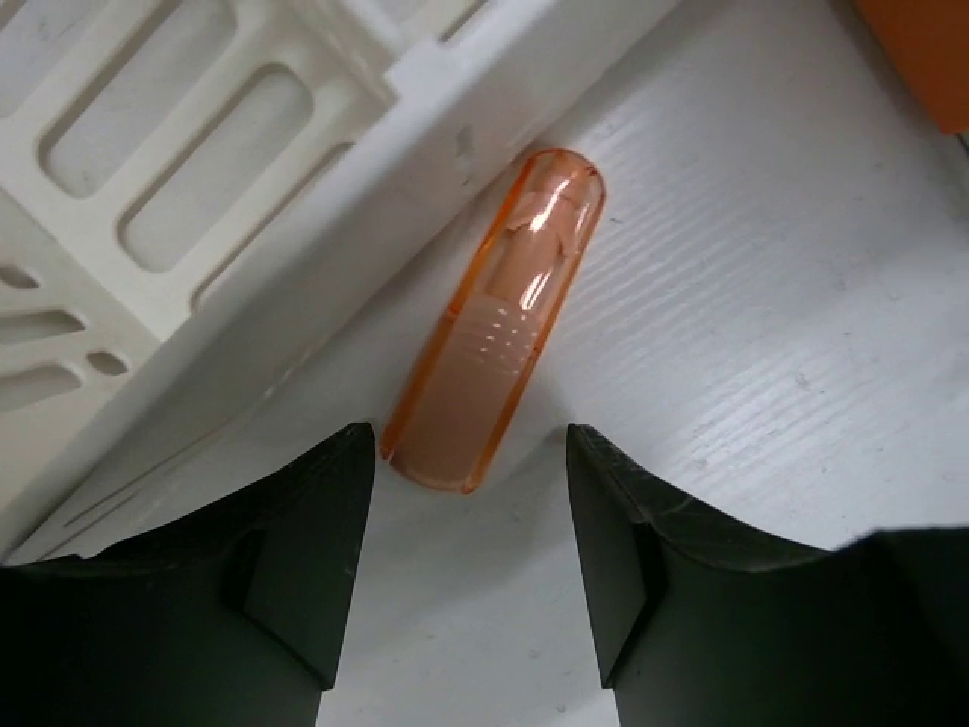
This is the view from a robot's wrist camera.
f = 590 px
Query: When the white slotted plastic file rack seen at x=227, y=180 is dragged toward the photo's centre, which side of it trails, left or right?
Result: left
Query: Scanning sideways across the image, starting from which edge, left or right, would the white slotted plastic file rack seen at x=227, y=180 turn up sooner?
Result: left
